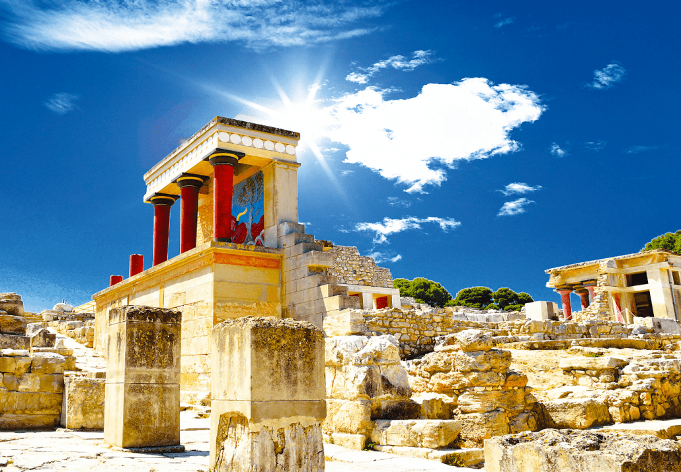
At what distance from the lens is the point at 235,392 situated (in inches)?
183

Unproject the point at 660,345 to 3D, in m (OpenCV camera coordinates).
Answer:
(8.25, 2.81, 14.35)

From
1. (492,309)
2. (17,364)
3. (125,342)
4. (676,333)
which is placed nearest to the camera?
(125,342)

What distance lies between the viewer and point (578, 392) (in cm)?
800

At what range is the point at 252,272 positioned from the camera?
12.8 metres

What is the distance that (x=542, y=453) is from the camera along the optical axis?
3.44m

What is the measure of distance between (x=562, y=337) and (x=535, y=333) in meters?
1.31

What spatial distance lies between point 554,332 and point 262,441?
41.7 feet

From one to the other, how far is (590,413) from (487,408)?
1.46 m

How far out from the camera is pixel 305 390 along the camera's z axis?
4.74 meters

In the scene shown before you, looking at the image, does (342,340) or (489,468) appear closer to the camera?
(489,468)

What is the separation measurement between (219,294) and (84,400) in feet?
15.1

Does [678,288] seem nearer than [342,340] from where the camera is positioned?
No

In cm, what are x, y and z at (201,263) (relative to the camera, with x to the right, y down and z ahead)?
(-318, 62, 1272)

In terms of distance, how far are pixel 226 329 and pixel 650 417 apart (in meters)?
6.21

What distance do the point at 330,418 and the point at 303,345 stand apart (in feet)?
9.21

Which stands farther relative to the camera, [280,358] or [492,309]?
[492,309]

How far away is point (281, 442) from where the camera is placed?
4.55m

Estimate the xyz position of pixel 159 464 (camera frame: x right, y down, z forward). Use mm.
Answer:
(-1758, 2210, 5398)

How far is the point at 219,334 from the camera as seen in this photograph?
4945 millimetres

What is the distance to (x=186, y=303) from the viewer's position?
13.1m

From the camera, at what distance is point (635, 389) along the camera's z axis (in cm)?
773

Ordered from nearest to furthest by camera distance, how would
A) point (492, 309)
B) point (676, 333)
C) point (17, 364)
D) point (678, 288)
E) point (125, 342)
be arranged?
1. point (125, 342)
2. point (17, 364)
3. point (676, 333)
4. point (678, 288)
5. point (492, 309)
